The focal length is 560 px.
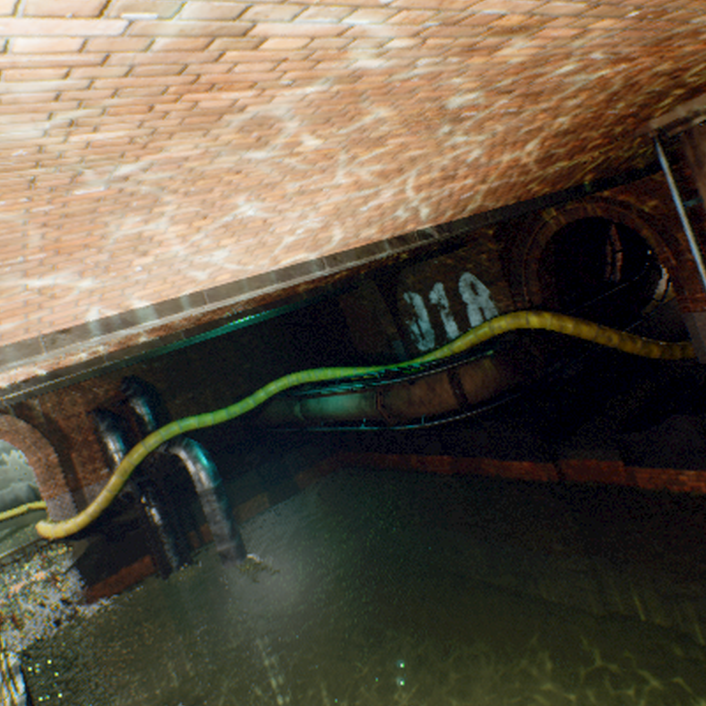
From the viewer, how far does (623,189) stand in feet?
33.3

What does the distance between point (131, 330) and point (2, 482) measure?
23881 millimetres

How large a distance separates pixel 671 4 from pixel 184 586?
54.6 ft

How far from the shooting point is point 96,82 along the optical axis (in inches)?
60.3

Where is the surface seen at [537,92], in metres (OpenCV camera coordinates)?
(1.17, -1.65, 3.36)

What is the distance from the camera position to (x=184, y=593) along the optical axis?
15854mm

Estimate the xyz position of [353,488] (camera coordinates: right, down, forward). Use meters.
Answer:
(0.08, 4.50, 20.00)

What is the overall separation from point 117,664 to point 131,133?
673 inches

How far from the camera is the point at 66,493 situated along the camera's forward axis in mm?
17432

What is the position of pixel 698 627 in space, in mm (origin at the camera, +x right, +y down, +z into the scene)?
(6448, 5033, 10869)

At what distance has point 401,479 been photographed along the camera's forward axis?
57.0 feet

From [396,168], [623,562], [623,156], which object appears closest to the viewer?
[396,168]

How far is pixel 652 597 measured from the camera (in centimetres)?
1171

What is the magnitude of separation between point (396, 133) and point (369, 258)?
2.74 metres

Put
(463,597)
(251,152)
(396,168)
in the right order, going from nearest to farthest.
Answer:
(251,152), (396,168), (463,597)

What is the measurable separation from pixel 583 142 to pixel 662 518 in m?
7.85

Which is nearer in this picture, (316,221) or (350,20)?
(350,20)

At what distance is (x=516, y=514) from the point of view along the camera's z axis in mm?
13825

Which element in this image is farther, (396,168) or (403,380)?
(403,380)

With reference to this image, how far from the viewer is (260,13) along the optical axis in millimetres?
1286

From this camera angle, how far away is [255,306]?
10.4 meters

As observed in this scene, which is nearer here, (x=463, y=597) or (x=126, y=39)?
(x=126, y=39)

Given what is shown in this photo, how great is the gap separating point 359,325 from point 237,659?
35.2 ft
